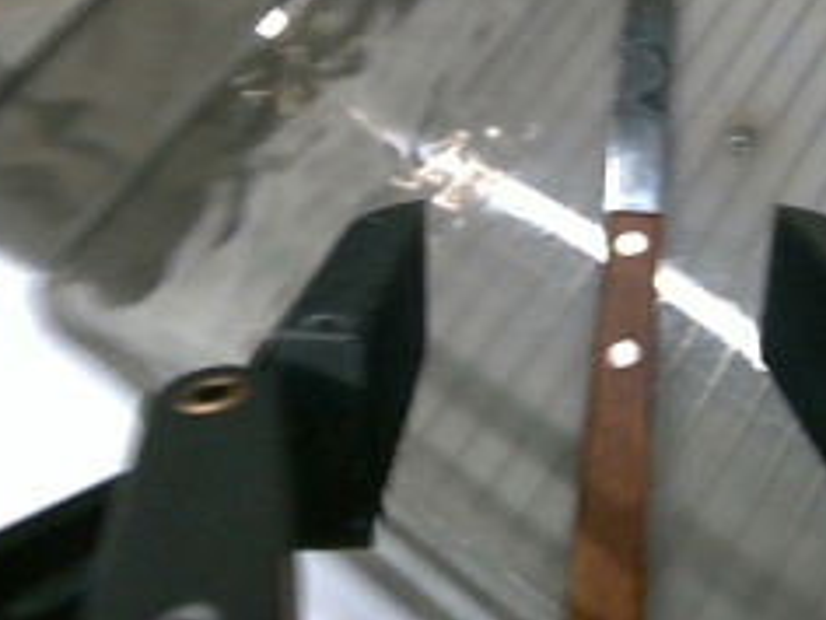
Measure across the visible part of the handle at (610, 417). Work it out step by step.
Real size ≈ 1.5 cm
Opposite edges: (586, 416), (648, 421)
Size in pixels = sqrt((648 - 586)^2 + (421 - 416)^2) = 62 px
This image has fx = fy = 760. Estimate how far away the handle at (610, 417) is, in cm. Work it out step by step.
Depth = focal length * real size / size in pixels = 760 * 1.5 / 62 = 18.4 cm
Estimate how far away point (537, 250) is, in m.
0.201
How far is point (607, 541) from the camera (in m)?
0.168
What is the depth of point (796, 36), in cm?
22.0
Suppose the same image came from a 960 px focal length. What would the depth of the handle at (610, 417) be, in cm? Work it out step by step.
Depth = focal length * real size / size in pixels = 960 * 1.5 / 62 = 23.2 cm
